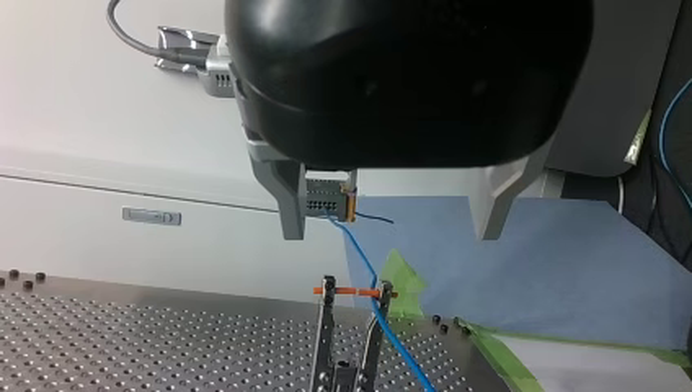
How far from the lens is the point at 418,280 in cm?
69.1

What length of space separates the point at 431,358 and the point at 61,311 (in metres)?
0.40

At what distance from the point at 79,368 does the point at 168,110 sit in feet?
3.12

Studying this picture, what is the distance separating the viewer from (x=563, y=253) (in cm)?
97.2

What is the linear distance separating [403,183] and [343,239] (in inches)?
11.62

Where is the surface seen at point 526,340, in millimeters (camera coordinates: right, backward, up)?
(235, -669, -173)

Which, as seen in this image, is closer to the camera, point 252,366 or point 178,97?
point 252,366

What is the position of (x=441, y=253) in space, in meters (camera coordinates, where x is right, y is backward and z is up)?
(0.173, -0.952, -0.082)

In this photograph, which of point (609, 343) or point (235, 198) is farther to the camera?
point (235, 198)

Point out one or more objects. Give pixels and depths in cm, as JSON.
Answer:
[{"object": "orange-topped post", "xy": [327, 325], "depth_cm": 23.6}]

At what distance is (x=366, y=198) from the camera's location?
111.4cm

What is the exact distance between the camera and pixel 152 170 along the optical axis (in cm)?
124.5

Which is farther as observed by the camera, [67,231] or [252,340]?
[67,231]

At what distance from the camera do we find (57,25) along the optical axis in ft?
3.90

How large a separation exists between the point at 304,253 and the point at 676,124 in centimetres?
83.5

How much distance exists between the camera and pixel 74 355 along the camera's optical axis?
444mm

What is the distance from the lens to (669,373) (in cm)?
64.5

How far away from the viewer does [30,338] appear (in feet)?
1.50
